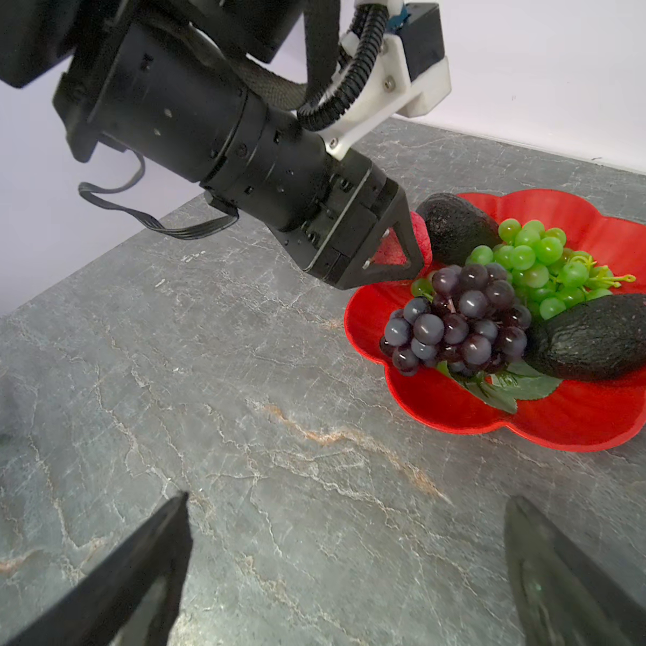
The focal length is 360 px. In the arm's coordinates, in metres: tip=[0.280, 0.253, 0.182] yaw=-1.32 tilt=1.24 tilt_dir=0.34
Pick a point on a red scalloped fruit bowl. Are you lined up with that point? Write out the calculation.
Red scalloped fruit bowl: pixel (589, 415)
Spot straight below the gripper: (407, 607)
Error right in the image ~ 0.131 m
Error up in the image ~ 0.086 m
Image right, in the arm's axes = (cos(yaw), sin(yaw)) = (cos(-1.32), sin(-1.32)) = (0.248, -0.969)
Image up, in the arm's axes = (-sin(yaw), cos(yaw)) = (0.969, 0.248)
Move = error right * image right + error up * image up = 0.131 * (0.248, -0.969) + 0.086 * (0.969, 0.248) = (0.116, -0.106) m
New position = tip + move = (0.280, 0.253) + (0.116, -0.106) = (0.396, 0.147) m
Distance to move = sqrt(0.116**2 + (-0.106)**2) = 0.157 m
Lined up (within 0.02 m)? 0.157 >= 0.02, so no
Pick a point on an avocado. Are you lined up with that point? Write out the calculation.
Avocado: pixel (606, 335)
Spot straight below the gripper: (407, 607)
Error right in the image ~ 0.151 m
Error up in the image ~ 0.123 m
Image right, in the arm's axes = (cos(yaw), sin(yaw)) = (cos(-1.32), sin(-1.32)) = (0.248, -0.969)
Image up, in the arm's axes = (-sin(yaw), cos(yaw)) = (0.969, 0.248)
Move = error right * image right + error up * image up = 0.151 * (0.248, -0.969) + 0.123 * (0.969, 0.248) = (0.157, -0.116) m
New position = tip + move = (0.280, 0.253) + (0.157, -0.116) = (0.437, 0.137) m
Distance to move = sqrt(0.157**2 + (-0.116)**2) = 0.195 m
Lined up (within 0.02 m)? 0.195 >= 0.02, so no
